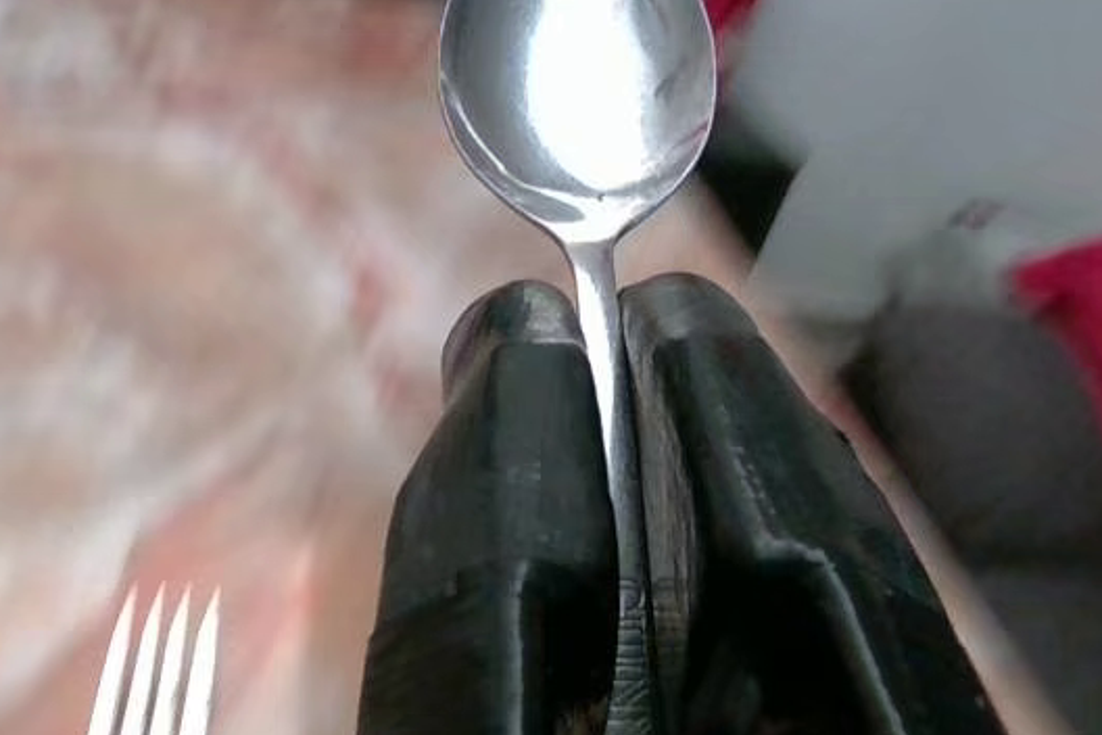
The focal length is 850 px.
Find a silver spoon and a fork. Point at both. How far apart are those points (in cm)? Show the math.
Silver spoon: at (579, 38), depth ≈ 11.9 cm
Fork: at (142, 719), depth ≈ 19.6 cm
Difference across the image ≈ 16.2 cm
Depth difference = 19.6 - 11.9 = 7.7 cm
Distance = √(difference across the image² + depth difference²) = √(16.2² + 7.7²) = 17.9 cm
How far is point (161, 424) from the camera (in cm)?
27.9
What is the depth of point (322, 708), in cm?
20.8
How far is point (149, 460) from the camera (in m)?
0.265
